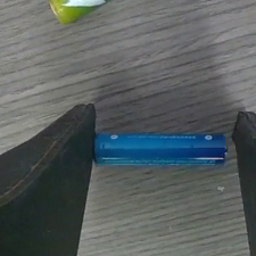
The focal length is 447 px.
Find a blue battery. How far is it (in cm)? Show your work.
Position in the image: (160, 149)
Opposite edges: (95, 150), (226, 150)
Span in the image = 226 − 95 = 131 px
Actual span ≈ 4.3 cm
Distance = focal length × actual span ÷ span in the image = 447 × 4.3 ÷ 131 = 14.7 cm
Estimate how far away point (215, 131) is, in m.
0.153
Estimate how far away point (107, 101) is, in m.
0.155
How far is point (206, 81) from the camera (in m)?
0.152
